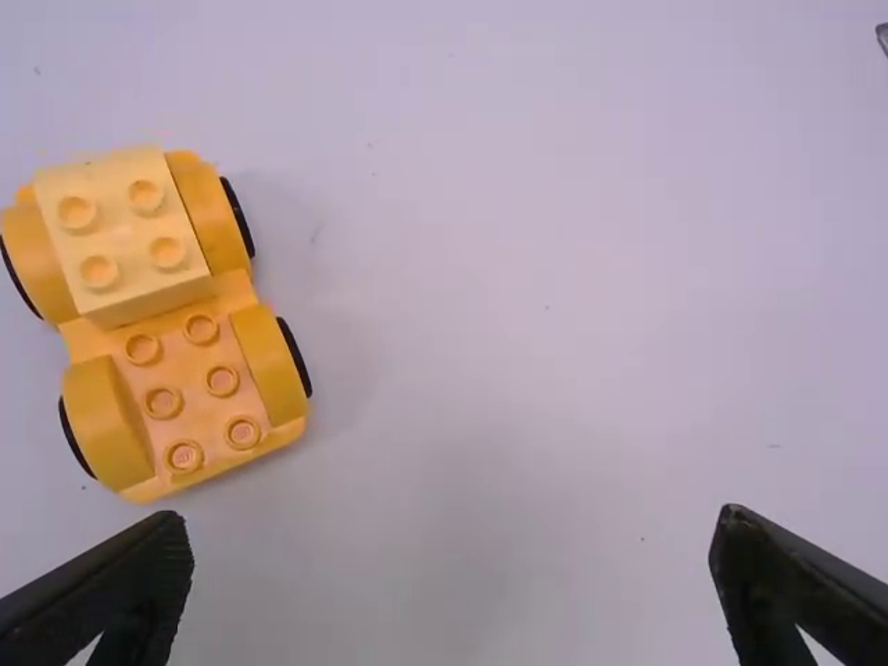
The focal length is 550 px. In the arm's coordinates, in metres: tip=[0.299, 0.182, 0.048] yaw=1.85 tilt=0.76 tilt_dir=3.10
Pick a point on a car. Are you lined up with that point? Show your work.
Car: pixel (168, 335)
Where the gripper would land if lowered straight down: (373, 513)
Error right in the picture ~ -0.063 m
Error up in the picture ~ 0.050 m
Picture right, in the arm's axes = (cos(yaw), sin(yaw)) = (cos(1.85), sin(1.85)) = (-0.276, 0.961)
Picture up, in the arm's axes = (-sin(yaw), cos(yaw)) = (-0.961, -0.276)
Move = error right * picture right + error up * picture up = -0.063 * (-0.276, 0.961) + 0.050 * (-0.961, -0.276) = (-0.031, -0.074) m
Goal = tip + move = (0.299, 0.182) + (-0.031, -0.074) = (0.268, 0.108) m
Distance to move = sqrt((-0.031)**2 + (-0.074)**2) = 0.080 m
Lined up (within 0.02 m)? 0.080 >= 0.02, so no
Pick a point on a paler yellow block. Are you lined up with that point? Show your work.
Paler yellow block: pixel (122, 233)
Where the gripper would land if lowered straight down: (373, 513)
Error right in the picture ~ -0.072 m
Error up in the picture ~ 0.071 m
Picture right, in the arm's axes = (cos(yaw), sin(yaw)) = (cos(1.85), sin(1.85)) = (-0.276, 0.961)
Picture up, in the arm's axes = (-sin(yaw), cos(yaw)) = (-0.961, -0.276)
Move = error right * picture right + error up * picture up = -0.072 * (-0.276, 0.961) + 0.071 * (-0.961, -0.276) = (-0.048, -0.089) m
Goal = tip + move = (0.299, 0.182) + (-0.048, -0.089) = (0.251, 0.093) m
Distance to move = sqrt((-0.048)**2 + (-0.089)**2) = 0.101 m
Lined up (within 0.02 m)? 0.101 >= 0.02, so no
